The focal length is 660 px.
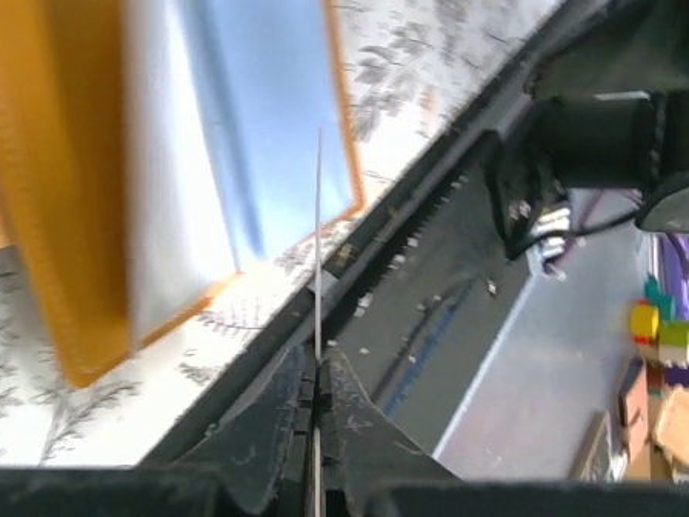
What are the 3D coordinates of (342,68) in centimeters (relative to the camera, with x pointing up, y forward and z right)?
(7.6, 26.7, -0.1)

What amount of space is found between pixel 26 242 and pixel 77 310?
2.1 cm

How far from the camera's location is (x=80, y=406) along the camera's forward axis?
18.7 centimetres

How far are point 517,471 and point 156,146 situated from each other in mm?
417

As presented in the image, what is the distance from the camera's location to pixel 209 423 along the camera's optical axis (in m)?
0.23

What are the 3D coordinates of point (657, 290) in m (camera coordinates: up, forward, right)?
(-0.040, 0.833, 0.390)

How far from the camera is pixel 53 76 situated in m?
0.16

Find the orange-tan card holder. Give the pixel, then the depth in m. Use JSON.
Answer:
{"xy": [31, 196], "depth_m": 0.157}

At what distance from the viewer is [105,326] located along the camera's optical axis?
6.85 inches

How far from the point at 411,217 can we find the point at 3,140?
22.8 cm

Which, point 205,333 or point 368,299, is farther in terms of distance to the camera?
point 368,299

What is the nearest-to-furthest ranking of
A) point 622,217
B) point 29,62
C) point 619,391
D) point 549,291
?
point 29,62, point 549,291, point 622,217, point 619,391

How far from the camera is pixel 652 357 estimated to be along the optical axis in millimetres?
823

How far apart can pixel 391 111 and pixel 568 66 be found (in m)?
0.13

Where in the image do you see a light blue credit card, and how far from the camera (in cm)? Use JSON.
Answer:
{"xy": [277, 103], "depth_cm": 23.4}

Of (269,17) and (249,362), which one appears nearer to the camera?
(269,17)

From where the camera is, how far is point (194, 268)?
0.631 ft

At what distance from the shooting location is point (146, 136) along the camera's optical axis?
6.82 inches

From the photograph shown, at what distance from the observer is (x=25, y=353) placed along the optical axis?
0.17 meters
